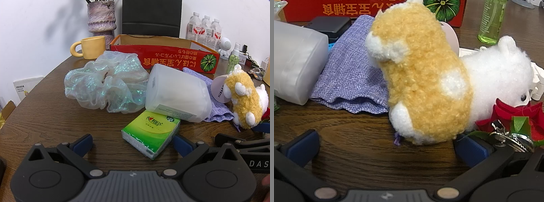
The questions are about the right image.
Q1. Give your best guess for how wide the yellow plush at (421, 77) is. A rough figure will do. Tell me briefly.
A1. About 5 cm.

